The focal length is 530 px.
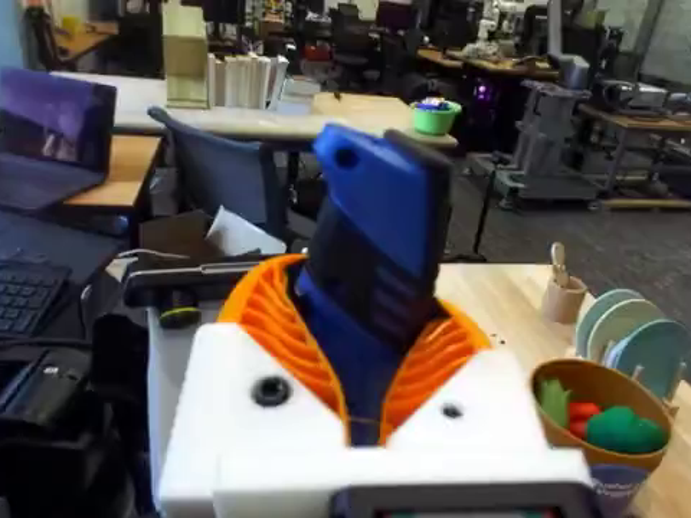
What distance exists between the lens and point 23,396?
0.32 m

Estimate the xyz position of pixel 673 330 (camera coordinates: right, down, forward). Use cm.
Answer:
(40.2, 8.8, 63.8)

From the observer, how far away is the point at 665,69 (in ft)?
17.77

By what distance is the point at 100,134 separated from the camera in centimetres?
141.1

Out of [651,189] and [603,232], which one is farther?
[651,189]

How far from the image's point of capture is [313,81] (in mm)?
2445

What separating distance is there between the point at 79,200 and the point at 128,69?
3.87 m

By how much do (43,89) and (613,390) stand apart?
149.6 cm

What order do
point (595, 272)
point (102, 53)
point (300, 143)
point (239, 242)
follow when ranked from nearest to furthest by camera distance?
point (239, 242), point (300, 143), point (595, 272), point (102, 53)

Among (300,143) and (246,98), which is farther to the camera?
(246,98)

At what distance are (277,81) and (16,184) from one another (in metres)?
1.34

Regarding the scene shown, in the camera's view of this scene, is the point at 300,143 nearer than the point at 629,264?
Yes

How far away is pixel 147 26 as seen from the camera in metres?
4.97

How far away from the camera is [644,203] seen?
13.676ft

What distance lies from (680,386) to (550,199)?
3407 mm

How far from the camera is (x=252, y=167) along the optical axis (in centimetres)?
132.3

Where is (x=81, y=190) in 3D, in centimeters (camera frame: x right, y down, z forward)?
(-67.0, -17.4, 135.0)

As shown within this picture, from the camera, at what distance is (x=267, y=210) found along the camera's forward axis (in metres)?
1.39

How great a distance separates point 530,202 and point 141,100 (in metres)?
2.96

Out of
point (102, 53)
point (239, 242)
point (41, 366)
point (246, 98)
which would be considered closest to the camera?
point (41, 366)

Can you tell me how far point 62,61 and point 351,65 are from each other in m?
3.43

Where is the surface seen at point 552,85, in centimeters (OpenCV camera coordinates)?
(153.8, -129.4, 386.8)

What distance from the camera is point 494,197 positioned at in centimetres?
410.4
